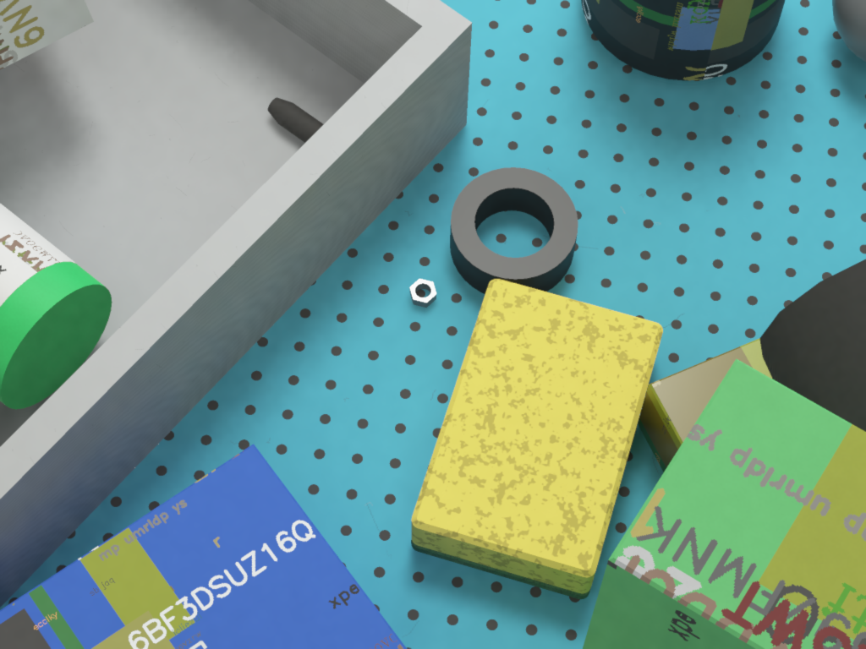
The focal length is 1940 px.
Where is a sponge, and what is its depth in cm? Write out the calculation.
Position in the image: (536, 439)
Edge pixels: (495, 574), (573, 300)
Apparent span = sqrt((573 - 495)^2 + (574 - 300)^2) = 285 px
Real span ≈ 11.0 cm
Depth = focal length * real span / apparent span = 1940 * 11.0 / 285 = 74.9 cm
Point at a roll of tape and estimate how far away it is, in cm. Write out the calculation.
Position in the image: (520, 198)
Edge pixels: (450, 232), (577, 227)
Apparent span = sqrt((577 - 450)^2 + (232 - 227)^2) = 127 px
Real span ≈ 5.1 cm
Depth = focal length * real span / apparent span = 1940 * 5.1 / 127 = 77.9 cm
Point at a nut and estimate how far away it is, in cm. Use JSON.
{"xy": [423, 286], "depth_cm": 78.4}
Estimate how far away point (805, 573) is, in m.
0.419
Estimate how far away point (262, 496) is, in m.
0.686
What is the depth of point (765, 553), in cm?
42.0
